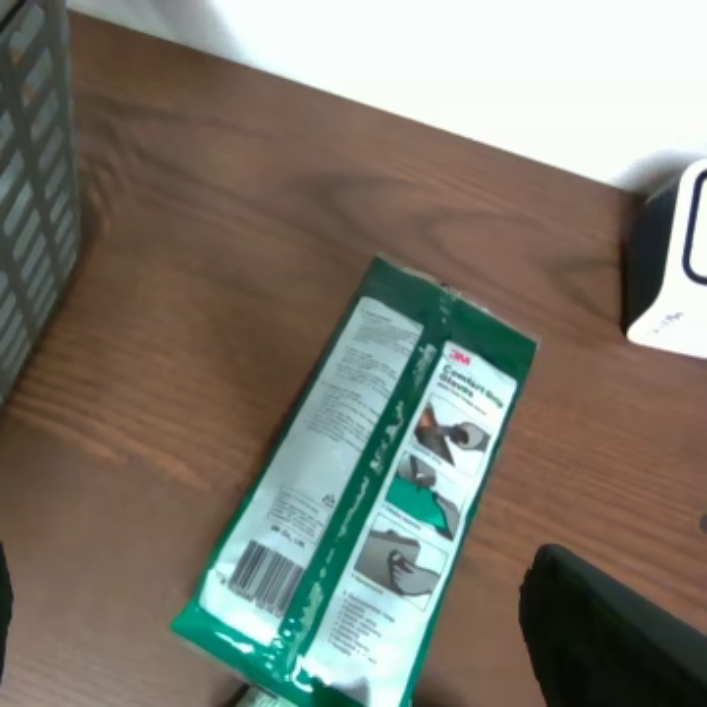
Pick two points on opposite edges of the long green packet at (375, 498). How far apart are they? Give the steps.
Real span ≈ 13.1 cm
Endpoints: (278, 445), (460, 545)
Span in the image = √((460 - 278)² + (545 - 445)²) = 208 px
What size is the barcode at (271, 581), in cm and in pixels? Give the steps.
Real span ≈ 3.5 cm
Endpoints: (238, 565), (293, 592)
Span in the image = √((293 - 238)² + (592 - 565)²) = 61 px
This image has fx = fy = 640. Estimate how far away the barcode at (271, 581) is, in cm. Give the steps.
Depth = focal length · real span / span in the image = 640 · 3.5 / 61 = 36.7 cm
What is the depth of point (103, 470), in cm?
40.8
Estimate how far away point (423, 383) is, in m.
0.439
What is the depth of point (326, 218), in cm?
49.7
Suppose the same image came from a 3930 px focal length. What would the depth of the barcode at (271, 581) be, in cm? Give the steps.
Depth = focal length · real span / span in the image = 3930 · 3.5 / 61 = 225.5 cm
